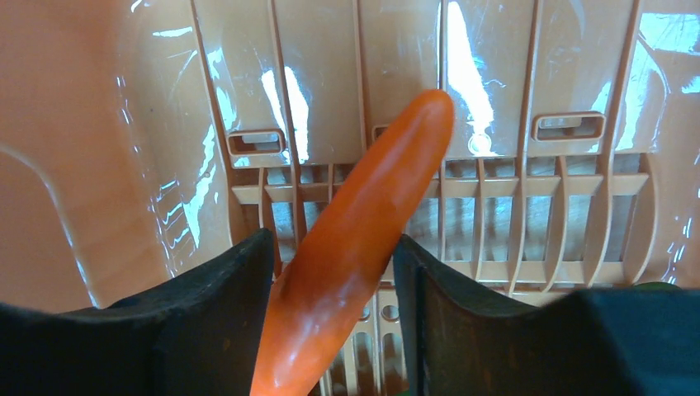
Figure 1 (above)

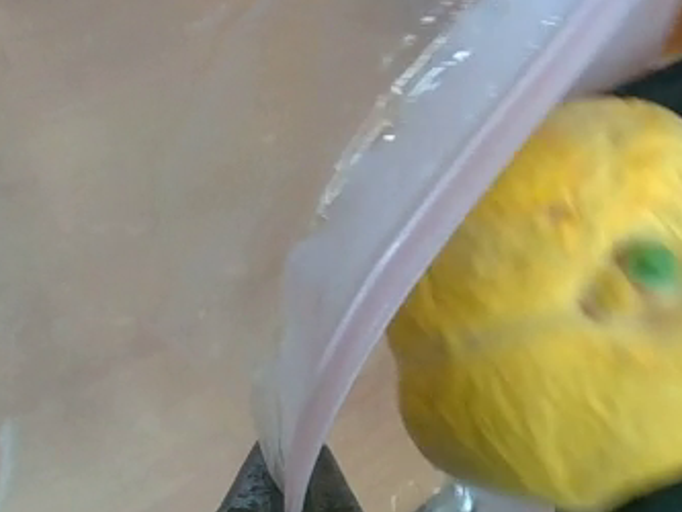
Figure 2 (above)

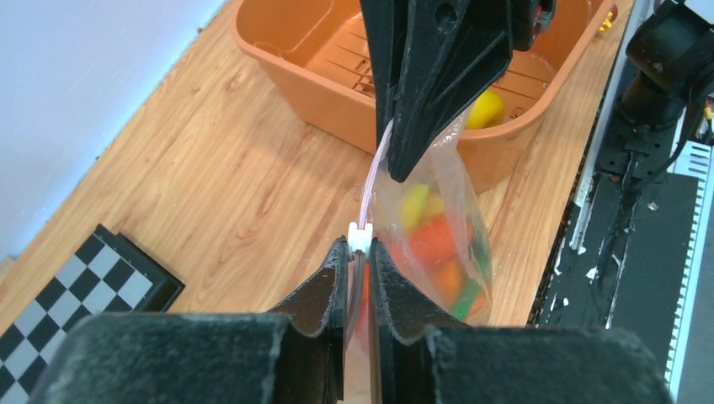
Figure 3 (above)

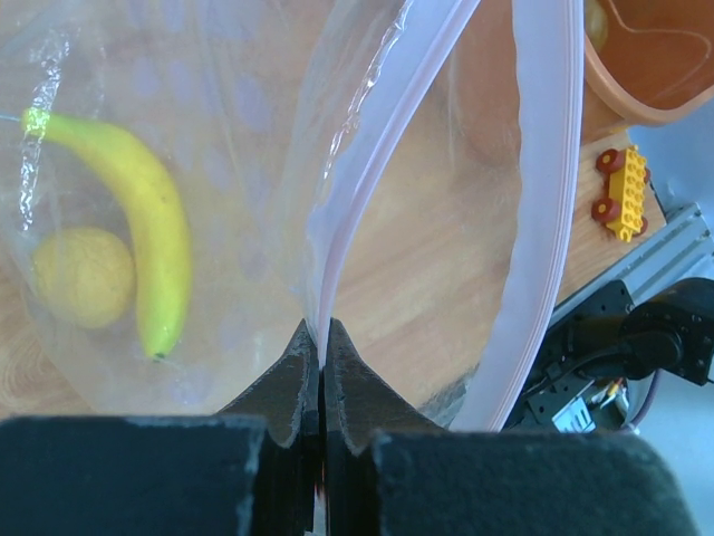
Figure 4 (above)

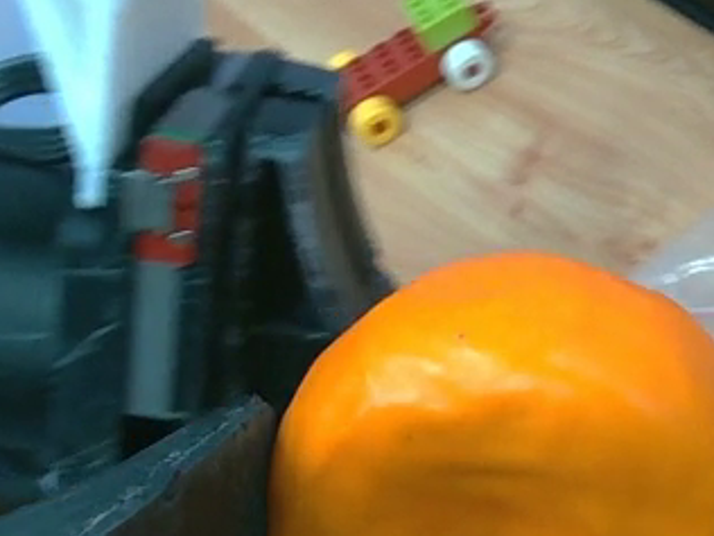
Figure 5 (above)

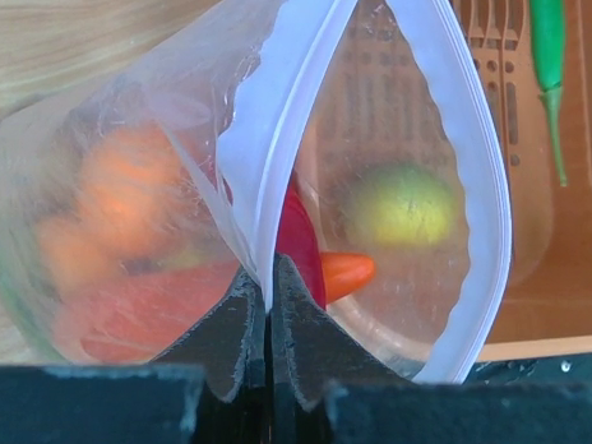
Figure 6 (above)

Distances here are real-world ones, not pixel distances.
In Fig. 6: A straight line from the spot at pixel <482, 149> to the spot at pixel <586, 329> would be 17.9 cm long.
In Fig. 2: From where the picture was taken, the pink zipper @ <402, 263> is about 11.4 cm away.
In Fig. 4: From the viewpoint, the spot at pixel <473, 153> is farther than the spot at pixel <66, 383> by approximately 19.8 cm.
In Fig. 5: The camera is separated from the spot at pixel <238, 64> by 18.8 cm.
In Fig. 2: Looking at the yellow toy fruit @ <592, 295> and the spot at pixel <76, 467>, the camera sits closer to the yellow toy fruit @ <592, 295>.
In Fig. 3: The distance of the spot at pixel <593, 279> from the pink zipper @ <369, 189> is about 35.7 cm.
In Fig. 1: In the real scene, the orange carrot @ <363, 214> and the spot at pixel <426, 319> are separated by 4.8 cm, point to point.
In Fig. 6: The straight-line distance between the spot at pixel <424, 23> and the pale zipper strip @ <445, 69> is 1.5 cm.
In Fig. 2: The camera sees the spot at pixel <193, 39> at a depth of 37.2 cm.
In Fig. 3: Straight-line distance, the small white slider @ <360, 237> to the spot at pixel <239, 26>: 39.5 cm.
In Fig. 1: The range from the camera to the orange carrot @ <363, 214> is 12.2 cm.
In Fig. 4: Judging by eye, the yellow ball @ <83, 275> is 32.2 cm from the camera.
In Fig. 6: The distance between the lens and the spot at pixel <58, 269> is 35.0 cm.
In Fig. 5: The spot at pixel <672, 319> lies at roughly 12.3 cm from the camera.
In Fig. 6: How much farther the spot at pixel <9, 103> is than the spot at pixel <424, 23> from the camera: 21.4 cm.
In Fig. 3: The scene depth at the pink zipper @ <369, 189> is 14.8 cm.
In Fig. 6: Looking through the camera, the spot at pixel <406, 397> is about 3.4 cm away.
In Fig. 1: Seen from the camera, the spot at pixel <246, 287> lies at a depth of 10.8 cm.
